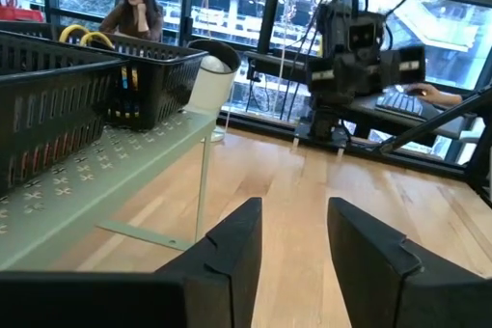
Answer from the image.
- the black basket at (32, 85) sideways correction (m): left 0.110
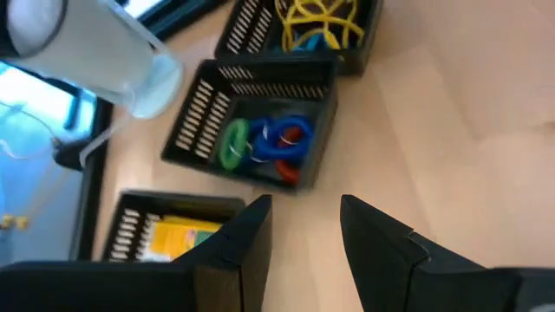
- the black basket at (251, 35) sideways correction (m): left 0.043
